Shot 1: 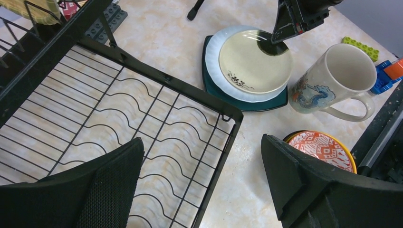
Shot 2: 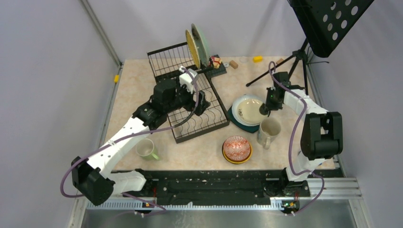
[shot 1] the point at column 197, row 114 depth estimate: 421 millimeters
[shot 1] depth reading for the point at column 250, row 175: 398 millimeters
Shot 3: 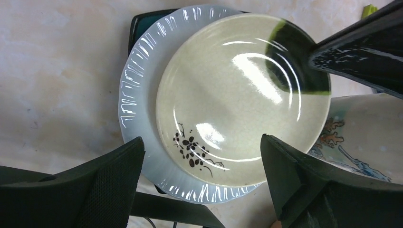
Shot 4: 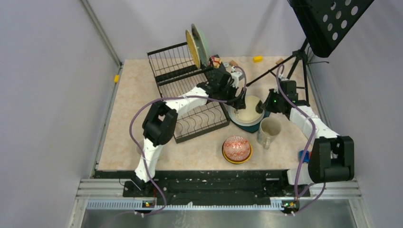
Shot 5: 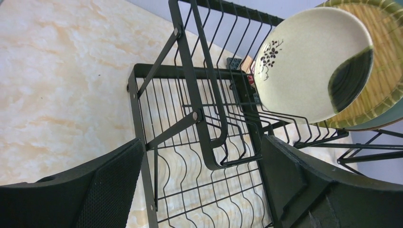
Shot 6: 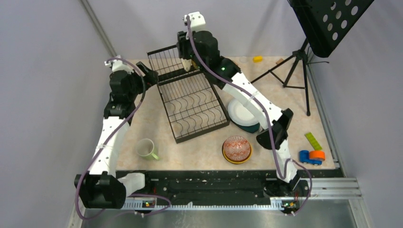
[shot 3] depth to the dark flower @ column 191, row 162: 178 millimeters
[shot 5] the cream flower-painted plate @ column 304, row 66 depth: 285 millimeters
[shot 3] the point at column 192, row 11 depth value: 171 millimeters
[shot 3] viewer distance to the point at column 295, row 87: 184 millimeters
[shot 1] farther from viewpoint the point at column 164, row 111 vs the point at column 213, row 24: the point at column 213, row 24
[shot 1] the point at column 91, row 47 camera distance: 408 millimeters
